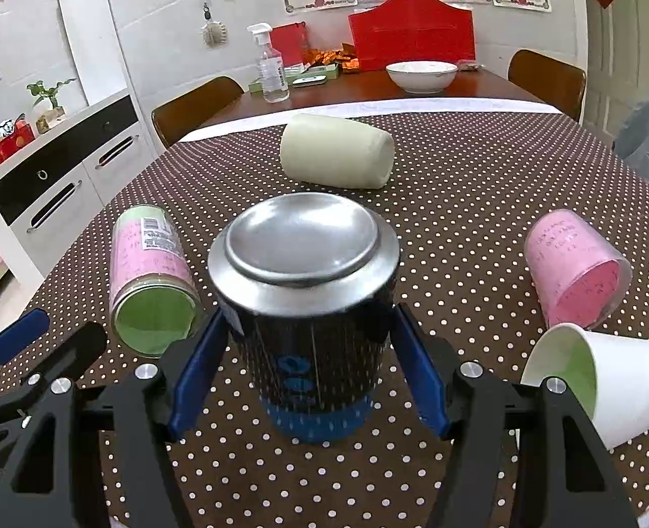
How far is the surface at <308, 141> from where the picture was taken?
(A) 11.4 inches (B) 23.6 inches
A
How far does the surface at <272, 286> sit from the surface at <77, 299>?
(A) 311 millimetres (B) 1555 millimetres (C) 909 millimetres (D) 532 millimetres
A
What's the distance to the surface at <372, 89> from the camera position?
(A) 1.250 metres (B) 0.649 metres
B
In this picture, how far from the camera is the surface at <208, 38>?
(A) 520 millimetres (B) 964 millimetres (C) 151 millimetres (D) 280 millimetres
B
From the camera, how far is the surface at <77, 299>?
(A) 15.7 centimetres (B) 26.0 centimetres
B
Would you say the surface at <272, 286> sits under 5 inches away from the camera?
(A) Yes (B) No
A
